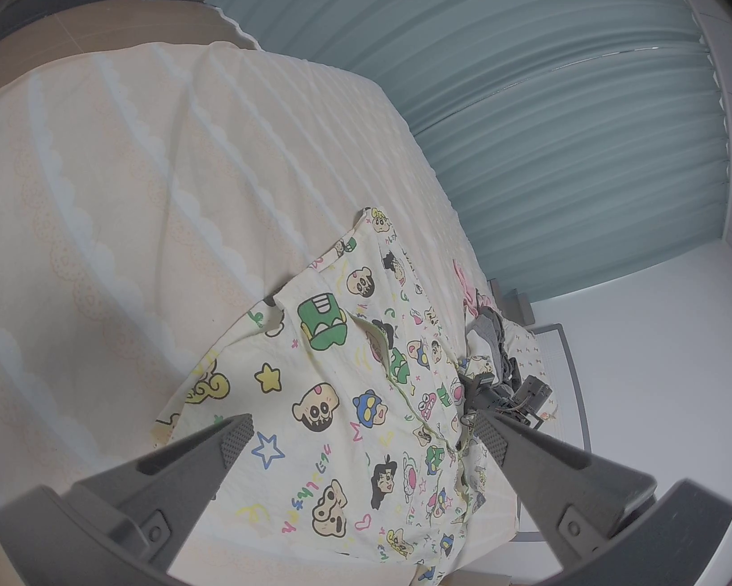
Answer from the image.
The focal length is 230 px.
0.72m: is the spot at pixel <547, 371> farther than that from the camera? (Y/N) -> Y.
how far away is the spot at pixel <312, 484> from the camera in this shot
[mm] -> 143mm.
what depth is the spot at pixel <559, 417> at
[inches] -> 41.8in.
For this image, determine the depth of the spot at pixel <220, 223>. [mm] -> 161mm.
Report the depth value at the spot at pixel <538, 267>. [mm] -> 1570mm.
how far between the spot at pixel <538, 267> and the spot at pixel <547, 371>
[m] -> 0.796m.
